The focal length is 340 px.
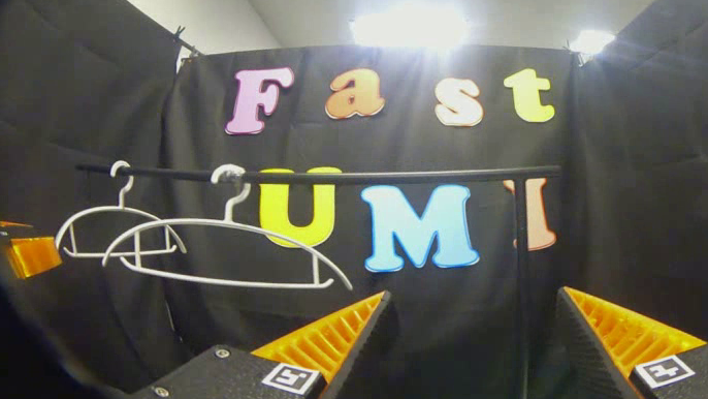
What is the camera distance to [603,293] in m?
0.809

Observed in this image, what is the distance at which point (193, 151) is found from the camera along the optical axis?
1240mm

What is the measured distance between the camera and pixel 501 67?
1073mm

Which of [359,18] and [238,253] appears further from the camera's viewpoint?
[359,18]

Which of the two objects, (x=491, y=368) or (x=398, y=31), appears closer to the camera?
(x=491, y=368)

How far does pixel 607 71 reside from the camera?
0.794m

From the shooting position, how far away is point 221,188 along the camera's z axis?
118.6cm

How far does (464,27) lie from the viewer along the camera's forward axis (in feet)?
8.867

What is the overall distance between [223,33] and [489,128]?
104.45 inches

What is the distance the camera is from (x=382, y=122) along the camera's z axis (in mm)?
1109

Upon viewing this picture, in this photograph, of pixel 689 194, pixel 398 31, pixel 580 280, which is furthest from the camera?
pixel 398 31

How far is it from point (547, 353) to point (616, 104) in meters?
1.024

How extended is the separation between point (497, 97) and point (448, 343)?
99.8 cm

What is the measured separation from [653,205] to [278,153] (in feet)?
3.976

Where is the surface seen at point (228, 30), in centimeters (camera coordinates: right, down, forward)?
(-132.4, -162.2, 258.7)

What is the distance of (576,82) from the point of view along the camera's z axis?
99.0 cm

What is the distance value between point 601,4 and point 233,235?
3304 millimetres

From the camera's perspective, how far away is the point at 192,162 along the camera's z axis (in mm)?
1233

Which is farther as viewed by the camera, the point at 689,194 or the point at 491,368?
the point at 491,368

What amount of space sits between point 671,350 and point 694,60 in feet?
2.782

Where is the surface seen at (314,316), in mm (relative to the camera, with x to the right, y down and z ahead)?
(-161, 442, 1058)

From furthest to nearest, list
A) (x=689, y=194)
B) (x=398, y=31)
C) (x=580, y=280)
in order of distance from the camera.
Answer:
(x=398, y=31)
(x=580, y=280)
(x=689, y=194)

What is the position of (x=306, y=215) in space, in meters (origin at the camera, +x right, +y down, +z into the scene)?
(-0.163, 0.063, 1.103)
